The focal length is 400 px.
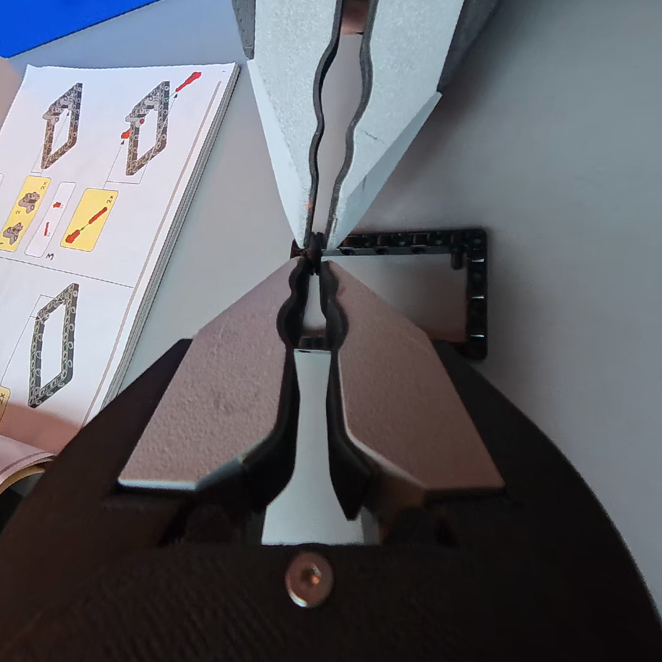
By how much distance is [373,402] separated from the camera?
0.081 metres

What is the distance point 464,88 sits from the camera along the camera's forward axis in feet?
0.629

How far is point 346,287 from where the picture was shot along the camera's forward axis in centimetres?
11.5

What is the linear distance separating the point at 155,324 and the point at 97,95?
7.38 inches

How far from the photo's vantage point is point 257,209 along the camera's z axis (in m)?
0.212

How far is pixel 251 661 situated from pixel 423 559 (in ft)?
0.077

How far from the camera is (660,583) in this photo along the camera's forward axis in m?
0.136

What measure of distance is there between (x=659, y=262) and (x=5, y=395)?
325 millimetres

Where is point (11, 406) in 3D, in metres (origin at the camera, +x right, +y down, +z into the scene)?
(-0.183, 0.042, 0.221)

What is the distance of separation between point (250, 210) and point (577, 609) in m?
0.204

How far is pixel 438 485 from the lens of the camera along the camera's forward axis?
67 mm

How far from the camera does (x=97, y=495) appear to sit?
64mm

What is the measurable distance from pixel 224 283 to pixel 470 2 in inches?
6.07

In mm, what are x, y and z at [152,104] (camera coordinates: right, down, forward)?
(-120, -152, 247)

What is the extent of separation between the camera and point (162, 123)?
0.239 m

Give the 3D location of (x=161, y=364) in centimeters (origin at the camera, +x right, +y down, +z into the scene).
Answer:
(-3.8, 0.7, 8.7)

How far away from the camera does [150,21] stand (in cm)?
27.4
